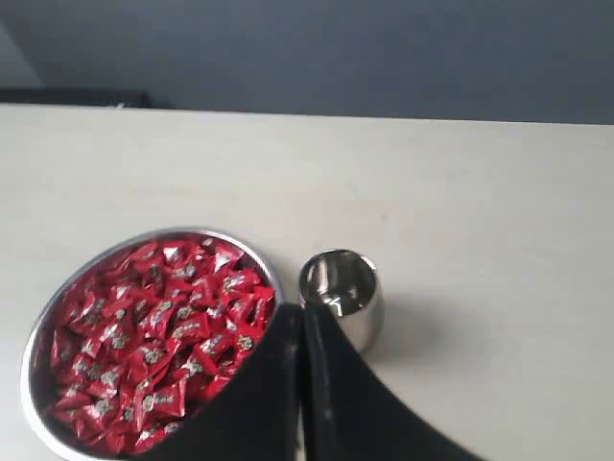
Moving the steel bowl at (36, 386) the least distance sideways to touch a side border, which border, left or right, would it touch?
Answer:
left
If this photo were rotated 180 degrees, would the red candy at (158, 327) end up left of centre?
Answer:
no
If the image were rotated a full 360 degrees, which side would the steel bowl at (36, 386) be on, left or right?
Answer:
left
